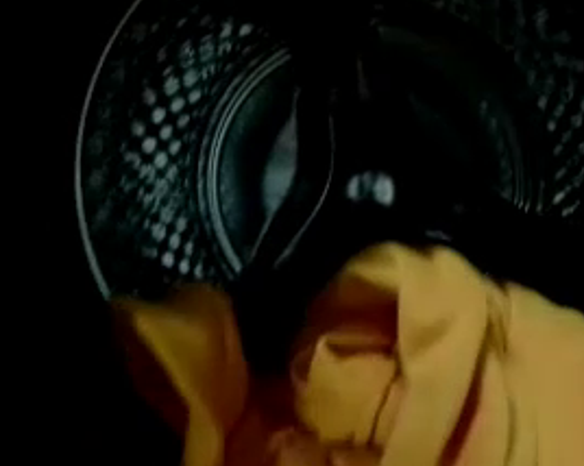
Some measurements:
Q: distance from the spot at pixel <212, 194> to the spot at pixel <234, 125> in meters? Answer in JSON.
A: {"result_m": 0.105}
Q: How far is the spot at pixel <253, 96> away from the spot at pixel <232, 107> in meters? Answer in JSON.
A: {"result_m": 0.034}
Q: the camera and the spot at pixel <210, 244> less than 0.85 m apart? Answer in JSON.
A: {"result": true}
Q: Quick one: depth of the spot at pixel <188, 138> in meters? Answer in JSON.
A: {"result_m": 0.495}
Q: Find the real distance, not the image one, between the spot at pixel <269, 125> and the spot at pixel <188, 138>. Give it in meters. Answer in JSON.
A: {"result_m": 0.112}
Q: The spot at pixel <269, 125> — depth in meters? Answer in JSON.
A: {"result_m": 0.523}
